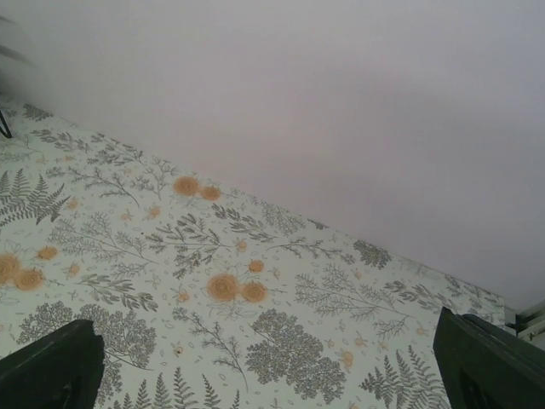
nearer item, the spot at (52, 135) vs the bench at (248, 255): The bench at (248, 255)
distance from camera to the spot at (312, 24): 35.4 centimetres
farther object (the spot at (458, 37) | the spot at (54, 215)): The spot at (54, 215)
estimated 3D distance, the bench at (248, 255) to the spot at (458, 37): 35.1 centimetres
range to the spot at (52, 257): 46.8 centimetres
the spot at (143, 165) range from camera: 58.6 centimetres
